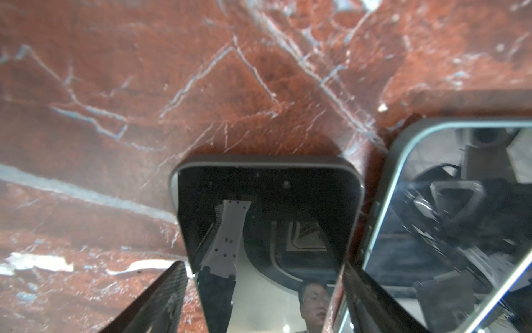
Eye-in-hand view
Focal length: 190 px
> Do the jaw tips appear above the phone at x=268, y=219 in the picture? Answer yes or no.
no
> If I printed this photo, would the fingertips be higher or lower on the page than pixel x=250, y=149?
lower
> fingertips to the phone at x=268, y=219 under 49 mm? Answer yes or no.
yes
